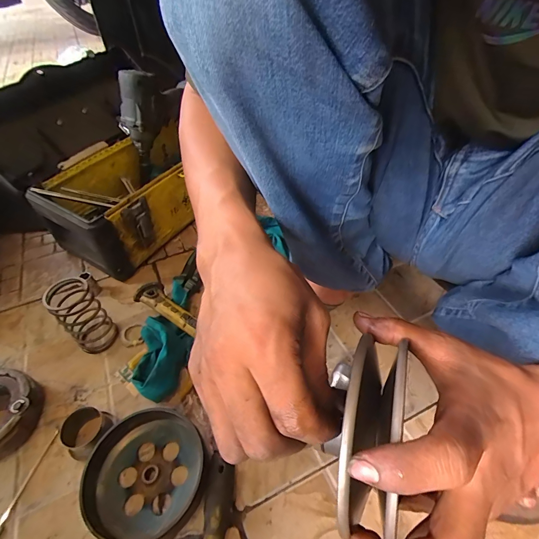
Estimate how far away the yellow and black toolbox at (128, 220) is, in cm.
57.6
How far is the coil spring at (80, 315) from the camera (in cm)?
42.9
